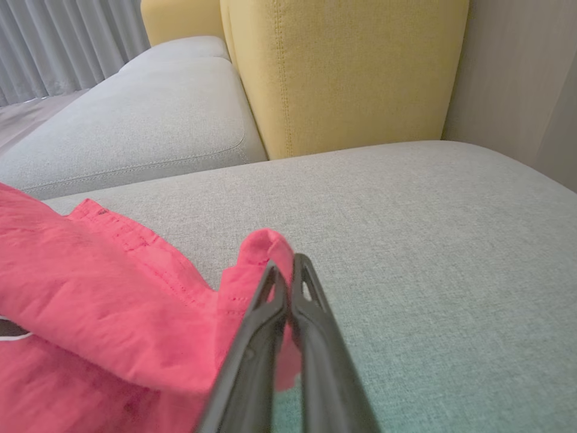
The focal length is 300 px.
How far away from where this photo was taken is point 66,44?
2.991 m

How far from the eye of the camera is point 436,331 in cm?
16.4

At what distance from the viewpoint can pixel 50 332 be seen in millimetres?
120

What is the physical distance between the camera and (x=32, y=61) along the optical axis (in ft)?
9.829

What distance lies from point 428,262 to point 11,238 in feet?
0.846

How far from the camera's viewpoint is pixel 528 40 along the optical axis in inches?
15.10

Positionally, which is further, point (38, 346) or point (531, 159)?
point (531, 159)

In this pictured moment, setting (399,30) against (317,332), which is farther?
(399,30)

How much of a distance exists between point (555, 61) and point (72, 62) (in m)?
3.980

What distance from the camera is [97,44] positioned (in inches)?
120.00

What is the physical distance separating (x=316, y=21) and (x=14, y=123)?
9.946ft

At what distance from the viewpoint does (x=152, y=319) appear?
12.4cm

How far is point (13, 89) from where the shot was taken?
10.086ft

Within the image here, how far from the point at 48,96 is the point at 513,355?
4.283 meters

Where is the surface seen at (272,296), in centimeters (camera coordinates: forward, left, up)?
(8.5, 0.5, -2.4)

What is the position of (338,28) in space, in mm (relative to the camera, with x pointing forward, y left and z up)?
(411, -66, 249)

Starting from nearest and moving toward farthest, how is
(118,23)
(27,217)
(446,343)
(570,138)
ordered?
1. (446,343)
2. (27,217)
3. (570,138)
4. (118,23)

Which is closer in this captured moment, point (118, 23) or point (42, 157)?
point (42, 157)

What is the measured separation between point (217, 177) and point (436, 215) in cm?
23.8

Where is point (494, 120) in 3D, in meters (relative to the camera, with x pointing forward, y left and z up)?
(0.452, -0.309, 0.144)

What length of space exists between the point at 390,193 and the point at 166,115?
20.86 inches

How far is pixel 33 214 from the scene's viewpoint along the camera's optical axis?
186 mm

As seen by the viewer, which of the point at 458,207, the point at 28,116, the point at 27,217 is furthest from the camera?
the point at 28,116
